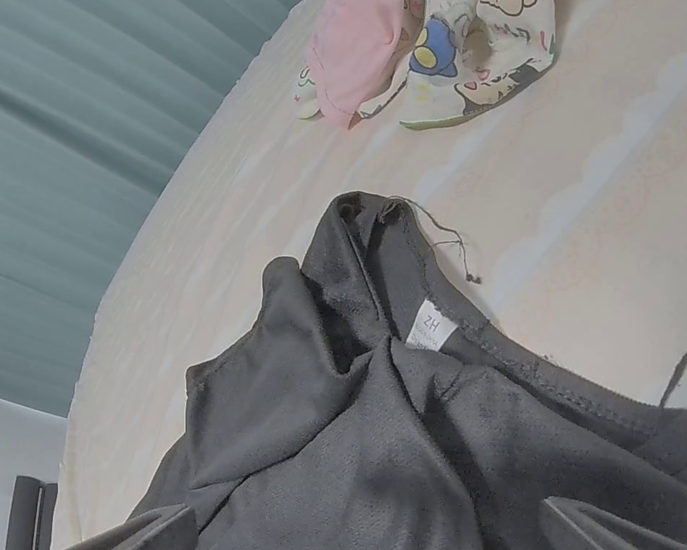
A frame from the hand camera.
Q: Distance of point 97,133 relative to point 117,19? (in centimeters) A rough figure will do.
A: 44 centimetres.
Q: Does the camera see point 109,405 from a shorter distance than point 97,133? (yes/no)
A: Yes.
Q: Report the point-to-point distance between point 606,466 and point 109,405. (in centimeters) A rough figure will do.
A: 70 centimetres.
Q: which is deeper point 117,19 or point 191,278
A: Point 117,19.
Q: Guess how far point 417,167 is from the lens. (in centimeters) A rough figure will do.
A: 22 centimetres.
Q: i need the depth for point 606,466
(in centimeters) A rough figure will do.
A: 8 centimetres.
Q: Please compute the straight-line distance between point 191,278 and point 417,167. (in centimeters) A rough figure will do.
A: 34 centimetres.
